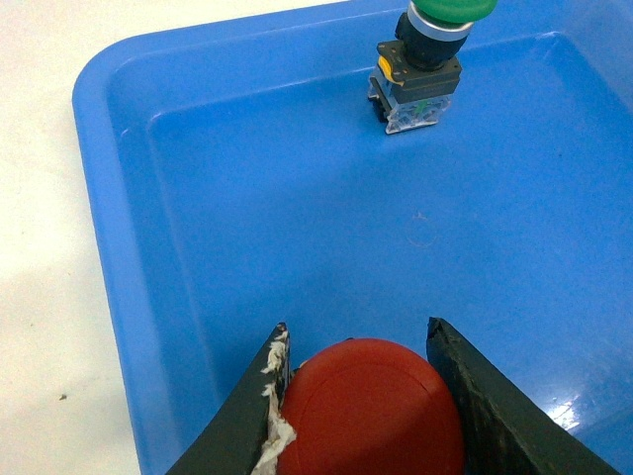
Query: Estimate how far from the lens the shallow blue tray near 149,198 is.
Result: It's roughly 7.0 inches from the lens.
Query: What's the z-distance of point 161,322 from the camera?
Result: 5.6 inches or so.
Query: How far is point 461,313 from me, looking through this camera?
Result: Somewhere near 7.1 inches.
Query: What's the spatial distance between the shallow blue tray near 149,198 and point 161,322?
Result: 2.5 inches or so.
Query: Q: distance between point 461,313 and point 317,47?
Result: It comes to 6.1 inches.
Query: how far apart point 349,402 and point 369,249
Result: They're about 4.5 inches apart.
